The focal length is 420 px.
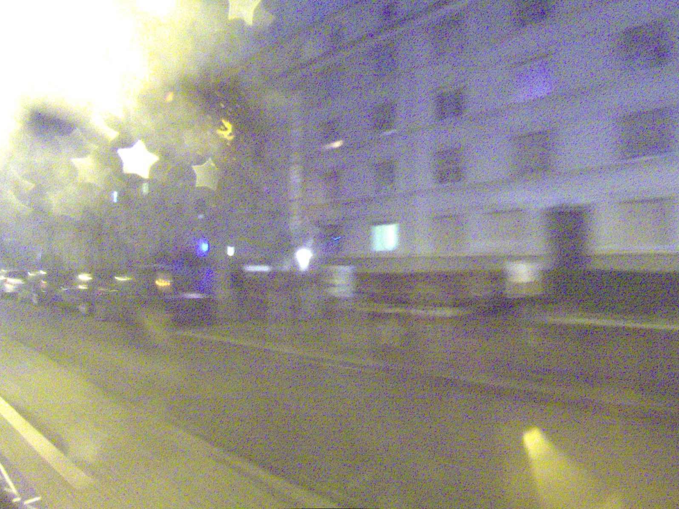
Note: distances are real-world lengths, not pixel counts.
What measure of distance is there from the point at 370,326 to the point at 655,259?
10.7 m

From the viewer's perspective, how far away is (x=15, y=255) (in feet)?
241

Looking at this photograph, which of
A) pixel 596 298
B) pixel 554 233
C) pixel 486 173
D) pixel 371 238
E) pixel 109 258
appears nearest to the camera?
pixel 596 298

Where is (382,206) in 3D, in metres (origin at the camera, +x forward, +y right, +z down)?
(21.92, 2.24, -2.42)

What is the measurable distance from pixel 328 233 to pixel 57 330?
15.4 metres

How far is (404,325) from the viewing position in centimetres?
1077

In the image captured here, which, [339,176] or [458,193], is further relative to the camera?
[339,176]

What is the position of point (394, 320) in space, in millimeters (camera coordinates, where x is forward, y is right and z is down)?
(12596, 1613, 1890)

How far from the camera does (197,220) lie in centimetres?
3428

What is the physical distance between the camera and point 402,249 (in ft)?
69.2

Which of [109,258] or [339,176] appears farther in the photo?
[109,258]

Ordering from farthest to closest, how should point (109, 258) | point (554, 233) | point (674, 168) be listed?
point (109, 258)
point (554, 233)
point (674, 168)

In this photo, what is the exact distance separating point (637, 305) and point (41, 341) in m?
12.9

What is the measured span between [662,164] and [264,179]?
2131cm

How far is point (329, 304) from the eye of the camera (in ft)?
51.7

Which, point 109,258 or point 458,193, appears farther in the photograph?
point 109,258

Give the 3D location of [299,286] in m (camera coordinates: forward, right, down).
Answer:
(15.39, -1.45, 1.11)

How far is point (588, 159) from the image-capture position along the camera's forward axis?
52.1ft

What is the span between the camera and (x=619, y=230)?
50.1ft

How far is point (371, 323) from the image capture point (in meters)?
11.3

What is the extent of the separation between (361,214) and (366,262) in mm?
2563

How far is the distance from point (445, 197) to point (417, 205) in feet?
4.91

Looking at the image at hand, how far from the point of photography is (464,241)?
18970 mm
